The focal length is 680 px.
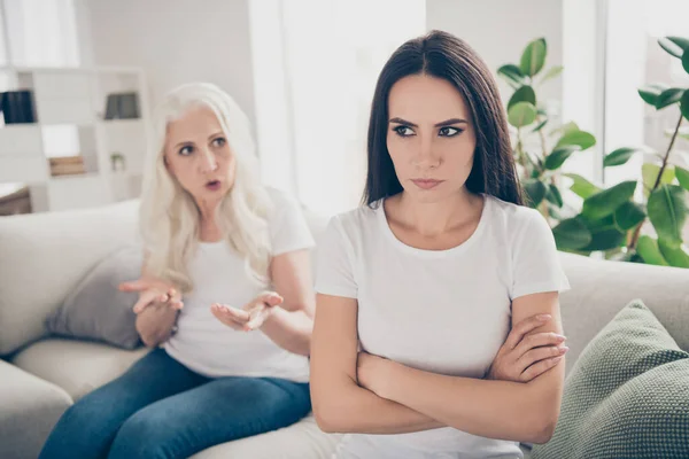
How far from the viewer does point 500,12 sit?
2545mm

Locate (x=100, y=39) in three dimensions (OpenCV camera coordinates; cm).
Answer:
(-181, -141, 506)

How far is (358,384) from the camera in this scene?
3.77ft

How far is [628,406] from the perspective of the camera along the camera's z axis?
103cm

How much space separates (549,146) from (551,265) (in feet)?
5.04

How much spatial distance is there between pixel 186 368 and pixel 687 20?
2022 mm

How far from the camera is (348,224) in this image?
122 cm

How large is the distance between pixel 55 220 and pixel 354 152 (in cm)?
187

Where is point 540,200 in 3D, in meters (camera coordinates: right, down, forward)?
(0.54, -0.08, 1.89)

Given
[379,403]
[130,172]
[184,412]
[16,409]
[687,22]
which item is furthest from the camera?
[130,172]

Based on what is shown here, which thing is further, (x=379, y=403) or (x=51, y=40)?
(x=51, y=40)

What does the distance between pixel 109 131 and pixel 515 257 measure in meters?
4.02

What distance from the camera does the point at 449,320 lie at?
113 cm

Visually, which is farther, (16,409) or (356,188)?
(356,188)

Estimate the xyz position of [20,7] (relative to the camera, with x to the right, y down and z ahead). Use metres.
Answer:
(-2.38, -1.63, 5.00)

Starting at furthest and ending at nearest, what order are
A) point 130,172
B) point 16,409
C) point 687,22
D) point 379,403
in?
point 130,172
point 687,22
point 16,409
point 379,403

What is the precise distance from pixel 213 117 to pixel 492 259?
881mm

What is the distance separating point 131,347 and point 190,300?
500 mm

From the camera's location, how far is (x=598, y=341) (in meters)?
1.25

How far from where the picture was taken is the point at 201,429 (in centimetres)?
146

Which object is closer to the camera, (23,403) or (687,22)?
(23,403)

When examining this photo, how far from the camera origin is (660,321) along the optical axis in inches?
51.4

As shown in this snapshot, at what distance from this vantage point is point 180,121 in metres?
1.71
